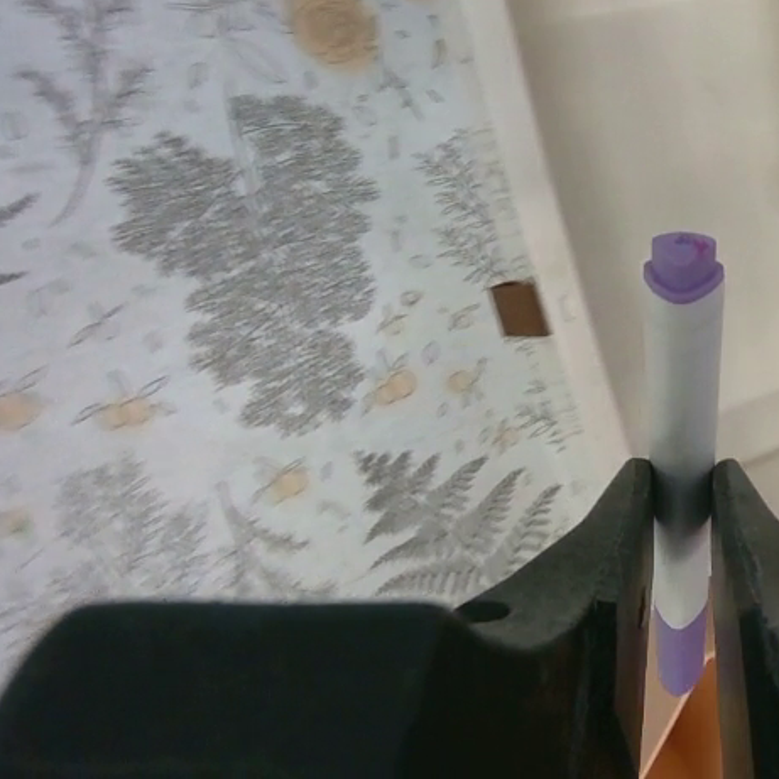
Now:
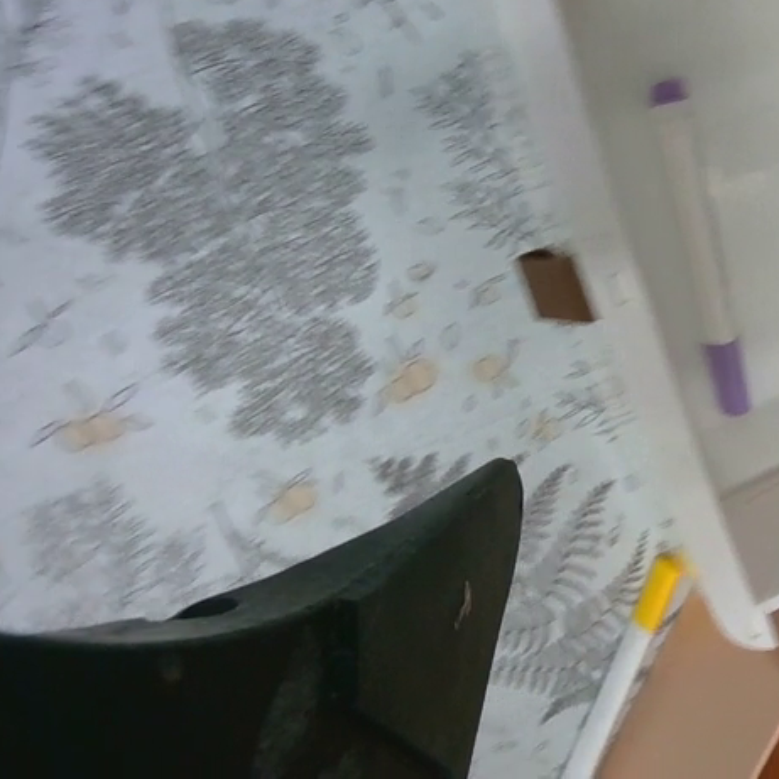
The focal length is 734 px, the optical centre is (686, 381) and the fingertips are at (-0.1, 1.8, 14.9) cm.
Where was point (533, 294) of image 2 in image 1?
[500, 319]
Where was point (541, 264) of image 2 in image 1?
[508, 290]
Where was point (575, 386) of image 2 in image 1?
[532, 400]
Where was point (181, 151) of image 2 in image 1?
[227, 192]
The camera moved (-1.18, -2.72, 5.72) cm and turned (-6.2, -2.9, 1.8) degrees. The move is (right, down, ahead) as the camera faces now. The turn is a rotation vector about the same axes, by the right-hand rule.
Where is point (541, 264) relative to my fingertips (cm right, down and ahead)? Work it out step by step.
Match in image 1: (508, 290)
Lens distortion: small
With the camera's turn undone = (508, 290) rotated by (6.2, 2.9, -1.8) degrees = (540, 215)
Disparity in y = 215 − 264 = -49 px
Pixels from centre = 215 − 381 = -166 px
Depth = (focal length × move down − pixels from centre × move ahead) / disparity = (734 × (-2.72) − (-166) × 5.72) / (-49) = (-1996.48 − (-949.52)) / (-49) = -1046.96 / (-49) = 21.4 cm
Right of the camera = (x − centre x) × depth / focal length = (541 − 686) × 21.4 / 734 = -4.2 cm
Down from the camera = (y − centre y) × depth / focal length = (264 − 381) × 21.4 / 734 = -3.4 cm
From the fingertips = (right, down, depth) − fingertips = (-4.2, -3.4, 21.4) − (-0.1, 1.8, 14.9) = (-4.1, -5.2, 6.5) cm
Is that point where the fingertips would close? no
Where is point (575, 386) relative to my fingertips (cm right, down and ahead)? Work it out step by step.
Match in image 1: (532, 400)
Lens distortion: small
With the camera's turn undone = (532, 400) rotated by (6.2, 2.9, -1.8) degrees = (569, 325)
Disparity in y = 325 − 386 = -61 px
Pixels from centre = 325 − 381 = -56 px
Depth = (focal length × move down − pixels from centre × move ahead) / disparity = (734 × (-2.72) − (-56) × 5.72) / (-61) = (-1996.48 − (-320.32)) / (-61) = -1676.16 / (-61) = 27.5 cm
Right of the camera = (x − centre x) × depth / focal length = (575 − 686) × 27.5 / 734 = -4.2 cm
Down from the camera = (y − centre y) × depth / focal length = (386 − 381) × 27.5 / 734 = 0.2 cm
From the fingertips = (right, down, depth) − fingertips = (-4.2, 0.2, 27.5) − (-0.1, 1.8, 14.9) = (-4.1, -1.6, 12.6) cm
Is that point where the fingertips would close? no
